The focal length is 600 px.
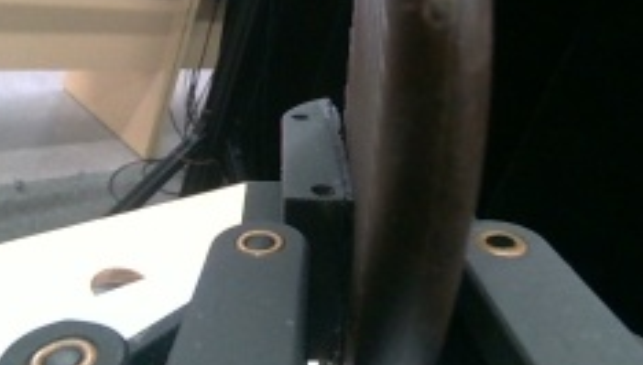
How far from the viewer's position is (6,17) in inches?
54.95

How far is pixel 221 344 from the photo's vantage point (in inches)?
2.33

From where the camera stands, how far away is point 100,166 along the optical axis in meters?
1.84

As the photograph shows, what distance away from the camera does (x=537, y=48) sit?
3.798 ft

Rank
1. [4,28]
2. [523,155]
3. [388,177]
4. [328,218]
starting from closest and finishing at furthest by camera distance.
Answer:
[388,177], [328,218], [523,155], [4,28]

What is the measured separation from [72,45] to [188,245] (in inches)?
49.59

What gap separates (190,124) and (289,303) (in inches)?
77.66

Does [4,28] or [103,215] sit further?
[103,215]

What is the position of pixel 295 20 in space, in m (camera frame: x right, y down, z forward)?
(-0.066, -0.404, 1.457)

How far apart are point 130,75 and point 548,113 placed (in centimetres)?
133.1

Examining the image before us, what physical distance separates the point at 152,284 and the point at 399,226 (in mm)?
419

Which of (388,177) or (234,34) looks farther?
(234,34)

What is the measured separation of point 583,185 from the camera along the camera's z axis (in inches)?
45.92

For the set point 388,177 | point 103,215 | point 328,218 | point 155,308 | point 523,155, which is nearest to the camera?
point 388,177

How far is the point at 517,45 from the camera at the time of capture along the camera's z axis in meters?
1.18

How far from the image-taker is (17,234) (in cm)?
144.8

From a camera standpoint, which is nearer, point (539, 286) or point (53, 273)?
point (539, 286)

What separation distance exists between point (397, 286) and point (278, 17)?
1.47 metres

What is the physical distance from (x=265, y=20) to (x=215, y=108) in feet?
0.87

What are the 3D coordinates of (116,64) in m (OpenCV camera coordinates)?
(-0.611, -0.353, 1.718)

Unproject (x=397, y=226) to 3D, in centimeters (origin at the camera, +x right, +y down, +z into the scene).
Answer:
(0.8, 0.5, 6.4)

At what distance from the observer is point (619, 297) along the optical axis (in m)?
1.18

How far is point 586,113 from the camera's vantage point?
3.722 feet
